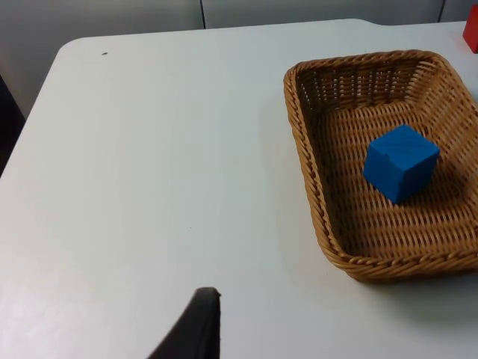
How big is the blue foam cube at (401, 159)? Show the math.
True span ≈ 6.9 cm
Edge pixels: (377, 188), (422, 136)
Span in the image = √((422 - 377)² + (188 - 136)²) = 69 px
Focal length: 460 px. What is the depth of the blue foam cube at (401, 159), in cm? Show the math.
Distance from the camera = focal length · true span / span in the image = 460 · 6.9 / 69 = 46.0 cm
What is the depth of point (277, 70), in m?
0.677
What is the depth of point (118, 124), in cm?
62.1
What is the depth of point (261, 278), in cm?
44.9
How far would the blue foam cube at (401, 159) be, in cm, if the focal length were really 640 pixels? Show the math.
Distance from the camera = focal length · true span / span in the image = 640 · 6.9 / 69 = 64.0 cm
